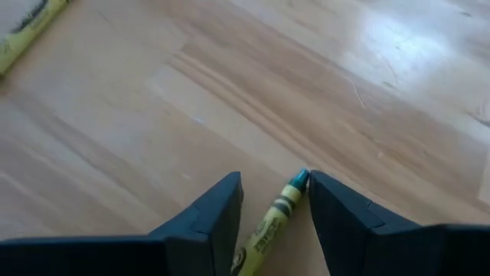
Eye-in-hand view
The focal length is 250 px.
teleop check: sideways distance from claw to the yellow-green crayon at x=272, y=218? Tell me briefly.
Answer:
Around 0.002 meters to the left.
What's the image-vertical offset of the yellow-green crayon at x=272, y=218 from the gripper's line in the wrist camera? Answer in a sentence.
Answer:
Jog 0.006 meters down.
